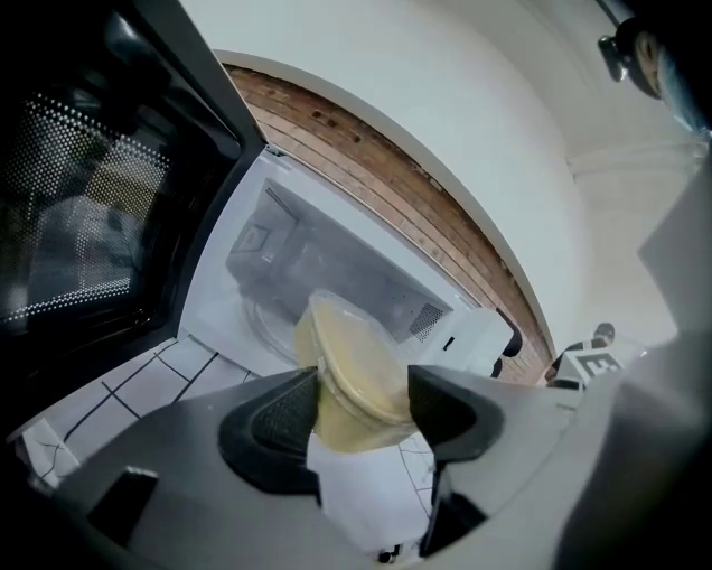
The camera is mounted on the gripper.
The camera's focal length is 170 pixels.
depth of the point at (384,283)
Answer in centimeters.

46.4

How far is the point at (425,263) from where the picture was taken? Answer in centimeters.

19.0

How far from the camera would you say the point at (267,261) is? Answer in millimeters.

372

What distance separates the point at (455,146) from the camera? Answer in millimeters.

470

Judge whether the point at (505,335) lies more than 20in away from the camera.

no

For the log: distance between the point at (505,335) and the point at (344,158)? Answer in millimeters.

712

